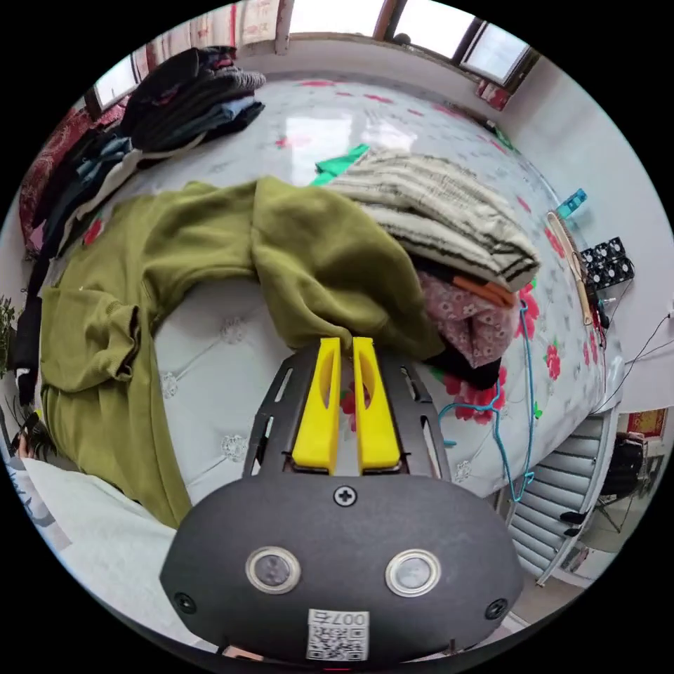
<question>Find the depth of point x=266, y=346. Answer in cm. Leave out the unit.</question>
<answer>22.3</answer>
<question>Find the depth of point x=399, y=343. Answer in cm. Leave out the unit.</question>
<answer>20.1</answer>
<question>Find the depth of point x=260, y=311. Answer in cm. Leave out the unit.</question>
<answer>22.8</answer>
